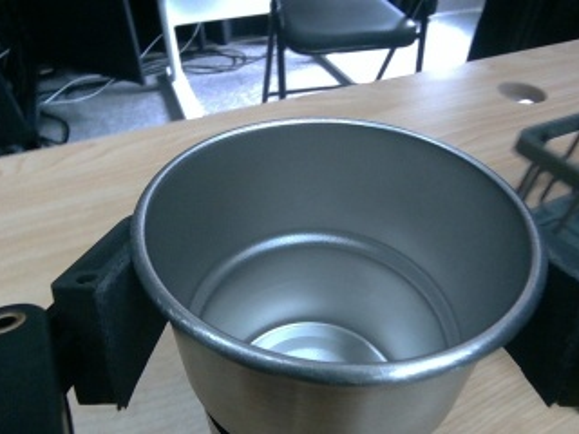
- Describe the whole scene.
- A shiny metal cup is held between two black gripper fingers above a light wooden table. A dark rack-like object is at the right edge, and a round hole is visible in the tabletop. Behind the table there is a black chair, and some cables lie on the floor.
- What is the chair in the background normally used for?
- It is normally used for sitting on.
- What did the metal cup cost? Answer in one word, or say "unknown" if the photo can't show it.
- Unknown
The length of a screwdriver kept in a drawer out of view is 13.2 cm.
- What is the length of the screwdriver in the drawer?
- The screwdriver is 13.2 cm long.
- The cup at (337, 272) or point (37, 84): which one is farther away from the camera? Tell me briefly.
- Point (37, 84) lies farther out.
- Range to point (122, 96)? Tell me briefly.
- It's about 5.5 feet away.
